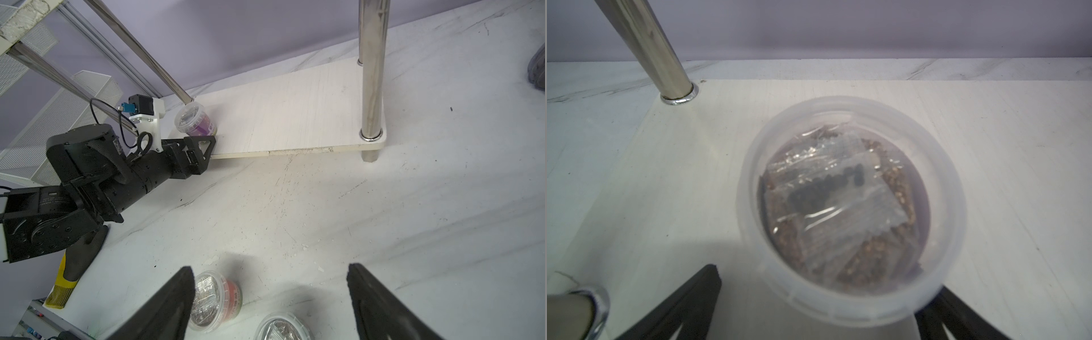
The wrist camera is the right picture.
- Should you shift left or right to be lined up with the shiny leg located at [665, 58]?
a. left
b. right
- a.
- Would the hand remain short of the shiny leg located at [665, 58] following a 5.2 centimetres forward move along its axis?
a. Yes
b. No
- a.
